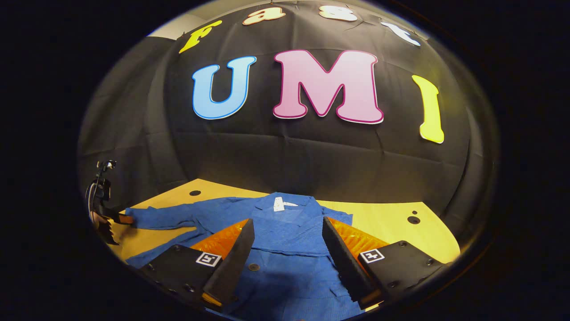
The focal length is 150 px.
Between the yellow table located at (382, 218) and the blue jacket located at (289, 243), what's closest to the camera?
the blue jacket
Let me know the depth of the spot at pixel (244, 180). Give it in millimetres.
612 mm
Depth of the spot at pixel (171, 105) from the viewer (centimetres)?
56.8 cm
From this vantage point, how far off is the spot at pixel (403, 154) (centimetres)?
36.1 cm
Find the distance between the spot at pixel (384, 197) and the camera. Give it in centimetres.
43.7 cm
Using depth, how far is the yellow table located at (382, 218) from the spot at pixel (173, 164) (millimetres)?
1109 mm
